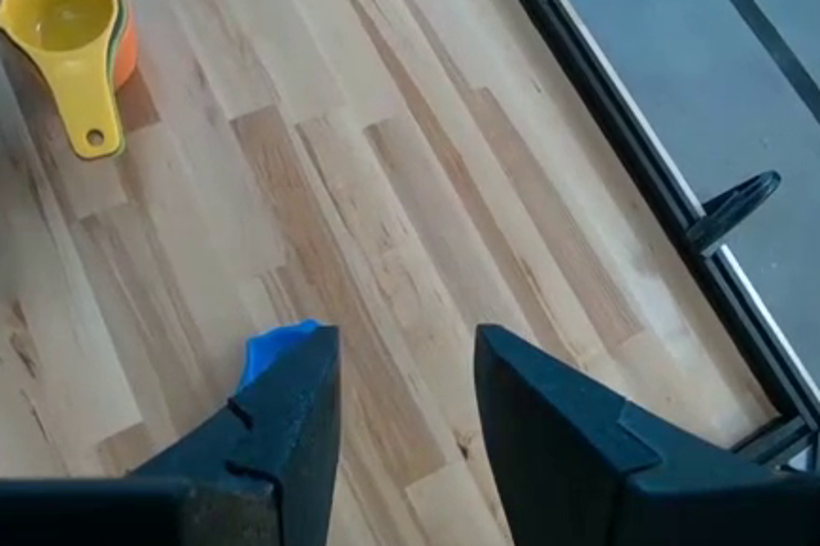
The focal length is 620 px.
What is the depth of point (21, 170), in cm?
42.8
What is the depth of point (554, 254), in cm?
46.6
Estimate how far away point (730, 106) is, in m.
1.593
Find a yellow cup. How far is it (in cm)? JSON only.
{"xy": [57, 16], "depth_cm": 42.9}
